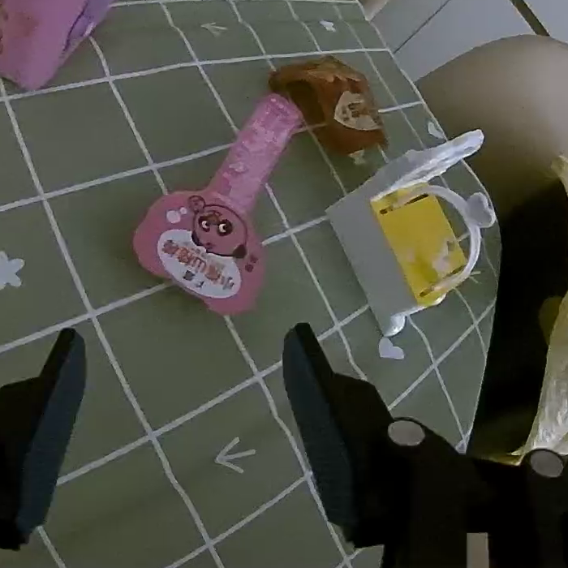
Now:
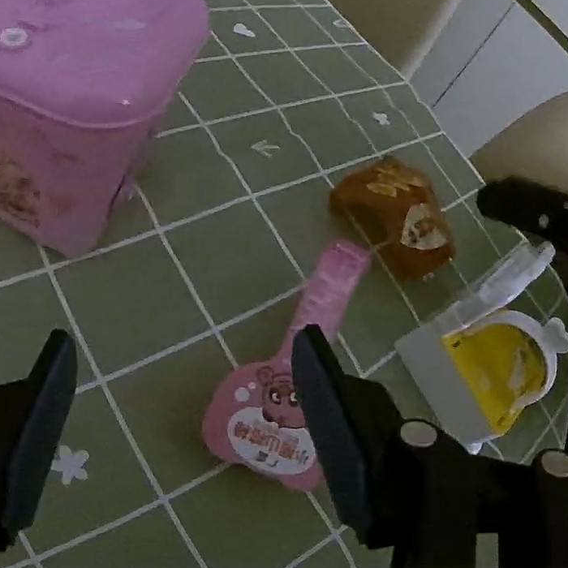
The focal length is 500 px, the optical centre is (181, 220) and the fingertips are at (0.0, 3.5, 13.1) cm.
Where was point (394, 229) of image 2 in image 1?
[328, 105]
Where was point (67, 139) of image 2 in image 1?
out of view
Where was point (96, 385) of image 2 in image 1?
[38, 199]
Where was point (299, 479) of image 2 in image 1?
[223, 304]
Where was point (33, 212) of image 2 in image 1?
out of view
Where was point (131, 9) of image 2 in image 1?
out of view
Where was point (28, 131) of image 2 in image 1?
out of view
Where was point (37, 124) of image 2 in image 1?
out of view
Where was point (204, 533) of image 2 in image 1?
[129, 355]
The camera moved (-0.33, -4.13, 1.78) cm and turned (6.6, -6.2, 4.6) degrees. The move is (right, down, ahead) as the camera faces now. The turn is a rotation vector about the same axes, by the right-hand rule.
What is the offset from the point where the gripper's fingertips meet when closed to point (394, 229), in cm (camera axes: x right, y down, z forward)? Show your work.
In image 1: (328, 105)
Lens distortion: too large to triangulate
Depth ≈ 21.9 cm
Right of the camera ≈ 10.0 cm
Down from the camera ≈ 0.4 cm
From the fingertips = (right, down, depth) - fingertips = (10.0, 0.4, 21.9) - (0.0, 3.5, 13.1) = (10.0, -3.1, 8.8) cm
If I closed now, would that point be between the fingertips? no
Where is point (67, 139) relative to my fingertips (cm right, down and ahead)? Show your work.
In image 1: out of view, so can't triangulate
Depth ≈ 12.6 cm
Right of the camera = (x - centre x) · depth / focal length = (67 - 181) · 12.6 / 500 = -2.9 cm
Down from the camera = (y - centre y) · depth / focal length = (139 - 220) · 12.6 / 500 = -2.0 cm
From the fingertips = (right, down, depth) - fingertips = (-2.9, -2.0, 12.6) - (0.0, 3.5, 13.1) = (-2.9, -5.5, -0.5) cm
If I closed now, would that point be between the fingertips? no
